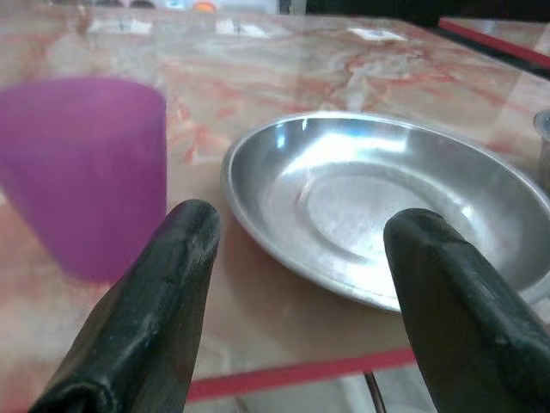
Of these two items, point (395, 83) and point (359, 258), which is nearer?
point (359, 258)

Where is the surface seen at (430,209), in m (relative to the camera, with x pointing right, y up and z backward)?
(0.103, -0.002, -0.234)

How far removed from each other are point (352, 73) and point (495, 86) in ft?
0.665

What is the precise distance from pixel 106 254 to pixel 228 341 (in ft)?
0.226

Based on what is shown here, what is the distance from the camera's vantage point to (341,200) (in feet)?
0.772

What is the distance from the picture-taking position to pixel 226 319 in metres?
0.159

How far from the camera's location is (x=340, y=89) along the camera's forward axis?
0.425 metres

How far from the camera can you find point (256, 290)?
0.173 metres

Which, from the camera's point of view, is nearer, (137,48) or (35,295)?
(35,295)

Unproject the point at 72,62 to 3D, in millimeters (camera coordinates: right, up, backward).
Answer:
(-258, 183, -438)

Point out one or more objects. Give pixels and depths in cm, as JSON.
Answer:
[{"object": "cup", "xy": [82, 171], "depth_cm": 12.8}, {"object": "plate", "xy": [378, 206], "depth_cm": 23.3}]

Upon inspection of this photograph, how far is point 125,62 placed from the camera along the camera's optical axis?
1.487 feet

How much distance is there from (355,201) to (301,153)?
55 millimetres

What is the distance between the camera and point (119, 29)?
1.968 ft

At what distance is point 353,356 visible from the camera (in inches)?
5.93

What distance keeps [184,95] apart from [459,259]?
0.352 meters

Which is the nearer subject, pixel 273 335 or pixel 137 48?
pixel 273 335

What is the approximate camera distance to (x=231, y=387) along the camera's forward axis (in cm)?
13.8
